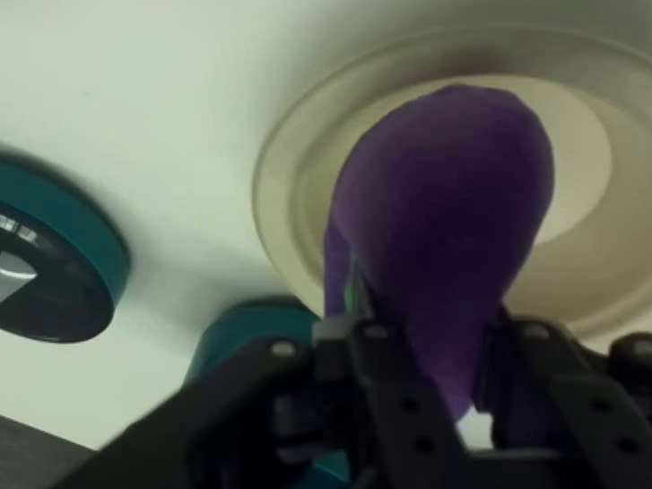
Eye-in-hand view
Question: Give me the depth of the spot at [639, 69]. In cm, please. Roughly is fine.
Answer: Maybe 17cm.

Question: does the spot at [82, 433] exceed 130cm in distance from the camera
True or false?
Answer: false

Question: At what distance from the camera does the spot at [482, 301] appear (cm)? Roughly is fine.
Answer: Somewhere near 14cm.

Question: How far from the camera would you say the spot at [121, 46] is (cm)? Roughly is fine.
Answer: Looks like 24cm.

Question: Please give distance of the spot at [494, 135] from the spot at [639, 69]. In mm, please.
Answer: approx 50mm

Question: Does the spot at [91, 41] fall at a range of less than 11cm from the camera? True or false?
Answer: false

